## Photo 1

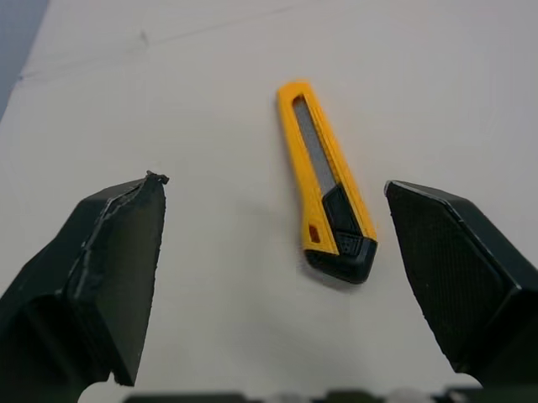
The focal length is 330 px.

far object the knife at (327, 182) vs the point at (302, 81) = the point at (302, 81)
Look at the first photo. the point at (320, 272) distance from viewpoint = 16cm
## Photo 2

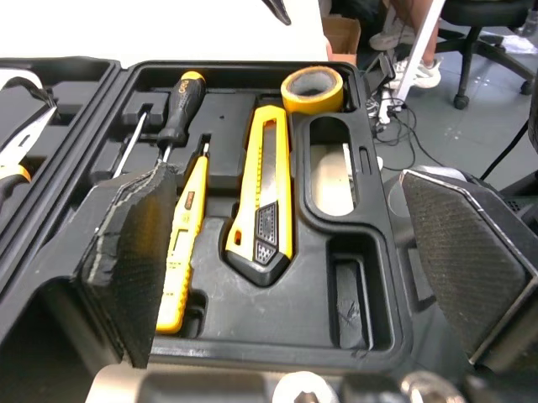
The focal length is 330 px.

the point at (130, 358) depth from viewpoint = 7cm
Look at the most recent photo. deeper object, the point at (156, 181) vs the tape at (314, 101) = the tape at (314, 101)
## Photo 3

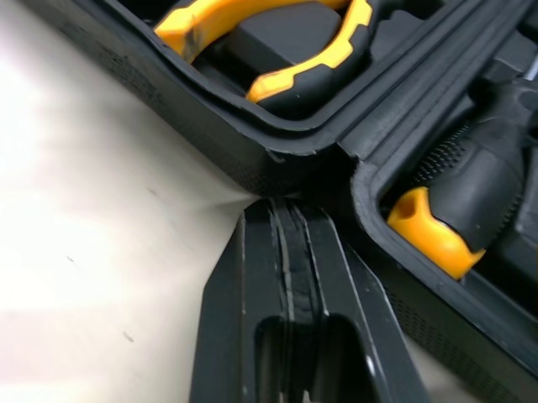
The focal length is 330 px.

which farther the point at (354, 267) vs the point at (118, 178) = the point at (118, 178)
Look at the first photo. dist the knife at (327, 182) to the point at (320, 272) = 5cm
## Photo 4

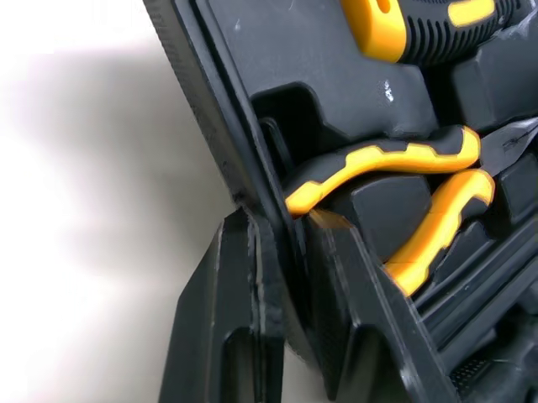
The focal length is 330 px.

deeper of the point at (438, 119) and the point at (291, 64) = the point at (438, 119)
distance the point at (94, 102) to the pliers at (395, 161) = 12cm
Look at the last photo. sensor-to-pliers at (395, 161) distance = 11cm
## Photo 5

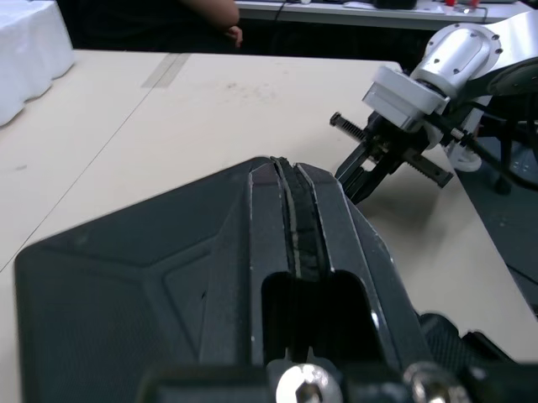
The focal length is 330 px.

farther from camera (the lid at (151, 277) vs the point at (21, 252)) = the point at (21, 252)
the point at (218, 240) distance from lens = 7cm
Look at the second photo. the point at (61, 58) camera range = 28cm
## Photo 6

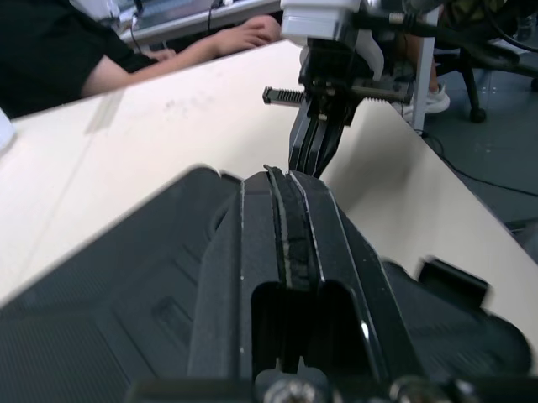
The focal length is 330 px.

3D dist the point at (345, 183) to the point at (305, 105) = 8cm
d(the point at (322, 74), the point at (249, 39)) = 59cm
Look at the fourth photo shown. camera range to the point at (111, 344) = 11cm
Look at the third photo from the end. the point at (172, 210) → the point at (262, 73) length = 6cm
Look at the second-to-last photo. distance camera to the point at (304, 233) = 6cm
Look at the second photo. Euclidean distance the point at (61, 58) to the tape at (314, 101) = 22cm
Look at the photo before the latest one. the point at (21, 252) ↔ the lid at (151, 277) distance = 11cm
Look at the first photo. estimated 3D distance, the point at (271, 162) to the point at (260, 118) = 4cm
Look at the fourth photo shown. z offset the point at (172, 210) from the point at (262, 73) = 4cm
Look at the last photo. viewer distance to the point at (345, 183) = 30cm
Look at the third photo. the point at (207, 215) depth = 10cm
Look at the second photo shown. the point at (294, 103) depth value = 24cm
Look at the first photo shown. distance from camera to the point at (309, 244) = 16cm
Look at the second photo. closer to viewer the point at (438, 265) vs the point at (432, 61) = the point at (438, 265)
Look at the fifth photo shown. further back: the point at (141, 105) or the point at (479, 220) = the point at (141, 105)
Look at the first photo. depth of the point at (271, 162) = 20cm
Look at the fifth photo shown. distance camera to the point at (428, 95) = 24cm
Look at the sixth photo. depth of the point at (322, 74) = 23cm
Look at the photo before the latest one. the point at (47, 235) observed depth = 31cm
